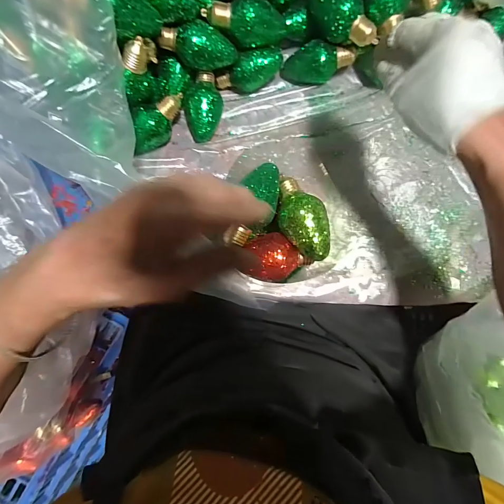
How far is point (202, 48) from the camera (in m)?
0.356
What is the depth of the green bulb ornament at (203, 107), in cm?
41.3
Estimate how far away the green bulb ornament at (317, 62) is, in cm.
41.6
